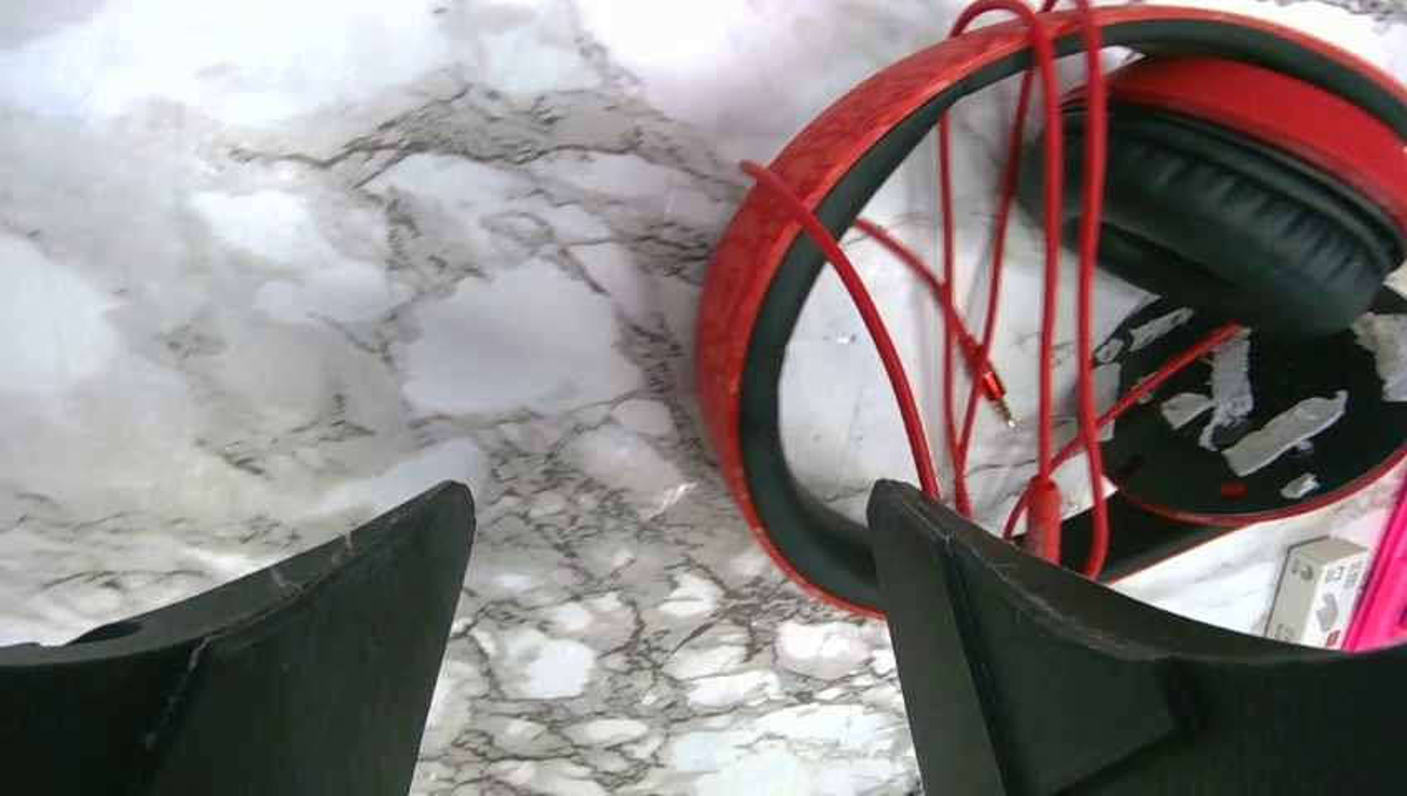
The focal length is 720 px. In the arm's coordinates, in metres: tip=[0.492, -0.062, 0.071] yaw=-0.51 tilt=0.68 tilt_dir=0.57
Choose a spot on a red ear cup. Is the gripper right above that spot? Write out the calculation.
Red ear cup: at (1253, 206)
Spot straight below the gripper: (615, 426)
Error right in the image ≈ 0.117 m
Error up in the image ≈ 0.059 m
Image right, in the arm's axes = (cos(yaw), sin(yaw)) = (cos(-0.51), sin(-0.51)) = (0.873, -0.488)
Image up, in the arm's axes = (-sin(yaw), cos(yaw)) = (0.488, 0.873)
Move = error right × image right + error up × image up = 0.117 × (0.873, -0.488) + 0.059 × (0.488, 0.873) = (0.131, -0.006) m
New position = tip + move = (0.492, -0.062) + (0.131, -0.006) = (0.623, -0.068) m
Distance to move = √(0.131² + (-0.006)²) = 0.131 m
Lined up (within 0.02 m)? 0.131 ≥ 0.02, so no
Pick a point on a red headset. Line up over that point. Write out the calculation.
Red headset: at (1248, 125)
Spot straight below the gripper: (615, 426)
Error right in the image ≈ 0.117 m
Error up in the image ≈ 0.074 m
Image right, in the arm's axes = (cos(yaw), sin(yaw)) = (cos(-0.51), sin(-0.51)) = (0.873, -0.488)
Image up, in the arm's axes = (-sin(yaw), cos(yaw)) = (0.488, 0.873)
Move = error right × image right + error up × image up = 0.117 × (0.873, -0.488) + 0.074 × (0.488, 0.873) = (0.138, 0.008) m
New position = tip + move = (0.492, -0.062) + (0.138, 0.008) = (0.630, -0.054) m
Distance to move = √(0.138² + 0.008²) = 0.138 m
Lined up already (within 0.02 m)? 0.138 ≥ 0.02, so no
